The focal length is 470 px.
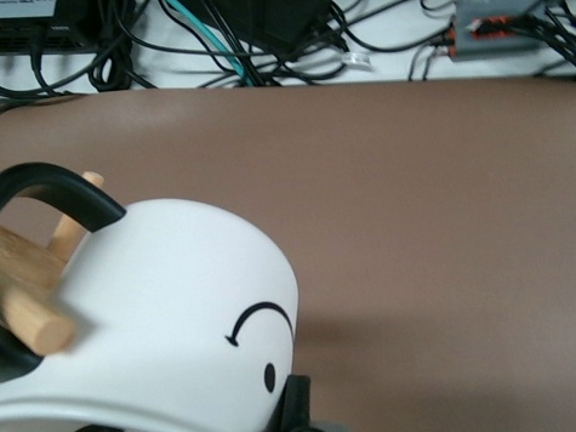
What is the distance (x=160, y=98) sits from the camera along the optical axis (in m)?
0.533

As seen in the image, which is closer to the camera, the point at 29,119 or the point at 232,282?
the point at 232,282

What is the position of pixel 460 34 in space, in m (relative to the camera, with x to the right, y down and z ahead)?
(0.185, -0.194, 0.506)

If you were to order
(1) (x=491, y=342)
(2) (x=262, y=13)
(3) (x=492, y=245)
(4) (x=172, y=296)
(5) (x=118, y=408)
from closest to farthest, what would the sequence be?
(5) (x=118, y=408), (4) (x=172, y=296), (1) (x=491, y=342), (3) (x=492, y=245), (2) (x=262, y=13)

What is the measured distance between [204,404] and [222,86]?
47.4cm

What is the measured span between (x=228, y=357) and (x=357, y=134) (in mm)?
403

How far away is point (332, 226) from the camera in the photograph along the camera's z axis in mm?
468

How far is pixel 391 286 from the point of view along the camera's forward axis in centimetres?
44.3

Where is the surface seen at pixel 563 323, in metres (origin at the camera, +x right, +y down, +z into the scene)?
(0.254, 0.099, 0.416)

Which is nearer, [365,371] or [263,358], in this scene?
[263,358]

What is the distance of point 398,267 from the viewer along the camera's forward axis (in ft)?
1.470

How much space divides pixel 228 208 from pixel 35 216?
0.204 meters

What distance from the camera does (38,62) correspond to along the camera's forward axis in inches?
21.11

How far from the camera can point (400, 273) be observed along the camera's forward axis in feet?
1.463

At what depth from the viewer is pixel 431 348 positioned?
0.420m

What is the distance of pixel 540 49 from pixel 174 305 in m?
0.541

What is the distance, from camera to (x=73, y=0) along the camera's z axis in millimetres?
548

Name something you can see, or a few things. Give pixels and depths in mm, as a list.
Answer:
- cup [157, 308]: 128 mm
